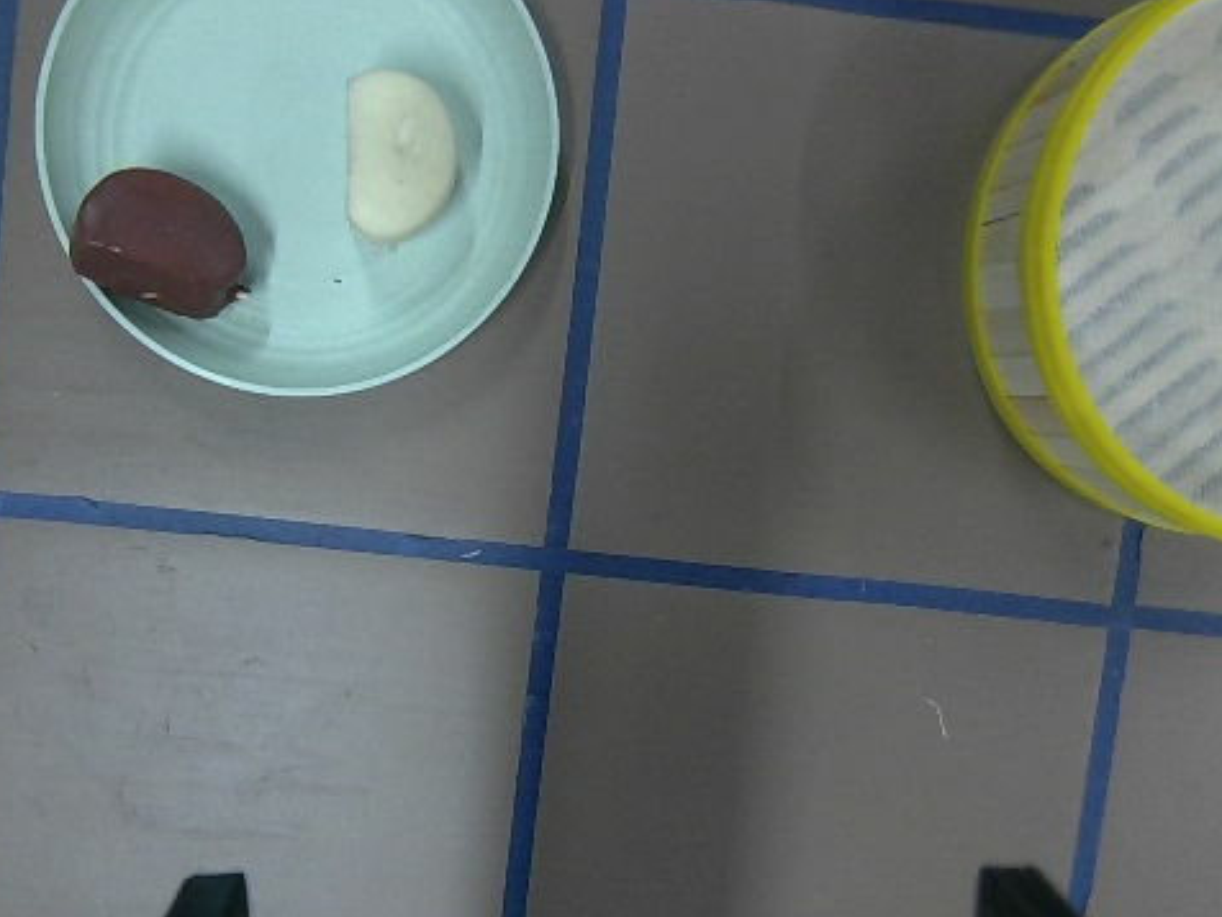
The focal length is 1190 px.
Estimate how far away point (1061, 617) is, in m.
0.499
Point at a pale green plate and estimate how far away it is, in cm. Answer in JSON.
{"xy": [211, 42], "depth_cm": 47.1}
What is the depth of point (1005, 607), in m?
0.498
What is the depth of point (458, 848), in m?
0.499
